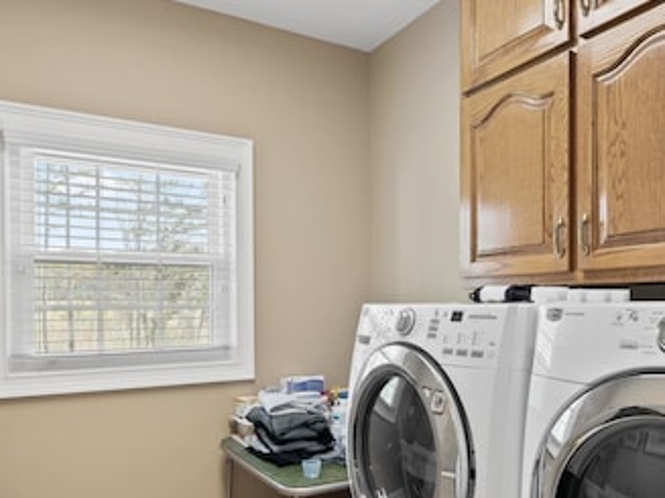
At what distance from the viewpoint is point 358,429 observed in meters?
1.59

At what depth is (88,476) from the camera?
2.26 metres

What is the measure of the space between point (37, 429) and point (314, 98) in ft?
6.27

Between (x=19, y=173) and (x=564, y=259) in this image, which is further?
(x=19, y=173)

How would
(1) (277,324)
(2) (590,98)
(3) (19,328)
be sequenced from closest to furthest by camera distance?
(2) (590,98)
(3) (19,328)
(1) (277,324)

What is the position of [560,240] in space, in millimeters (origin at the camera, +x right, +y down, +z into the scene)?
(584, -18, 1401)

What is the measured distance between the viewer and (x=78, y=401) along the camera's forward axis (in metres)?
2.28

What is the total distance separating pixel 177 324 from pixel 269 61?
1304 millimetres

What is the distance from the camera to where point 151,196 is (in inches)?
98.5

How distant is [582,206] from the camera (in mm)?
1352

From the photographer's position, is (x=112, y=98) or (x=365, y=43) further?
(x=365, y=43)

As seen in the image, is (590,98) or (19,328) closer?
(590,98)

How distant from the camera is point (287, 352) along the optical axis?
2.69 meters

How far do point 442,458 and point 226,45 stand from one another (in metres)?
2.14

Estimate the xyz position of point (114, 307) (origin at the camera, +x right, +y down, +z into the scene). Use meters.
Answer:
(-0.90, 0.26, 2.39)

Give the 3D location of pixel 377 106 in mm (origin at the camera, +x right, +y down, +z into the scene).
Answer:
(239, -713, 2941)

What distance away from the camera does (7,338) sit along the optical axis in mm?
2184

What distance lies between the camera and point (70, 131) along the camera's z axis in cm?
233

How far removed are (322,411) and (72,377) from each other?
1001 millimetres

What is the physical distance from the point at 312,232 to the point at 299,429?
3.39 ft

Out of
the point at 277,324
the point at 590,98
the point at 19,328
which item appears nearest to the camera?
the point at 590,98

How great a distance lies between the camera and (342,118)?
2939 mm

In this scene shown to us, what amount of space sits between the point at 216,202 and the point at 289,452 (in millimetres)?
1178
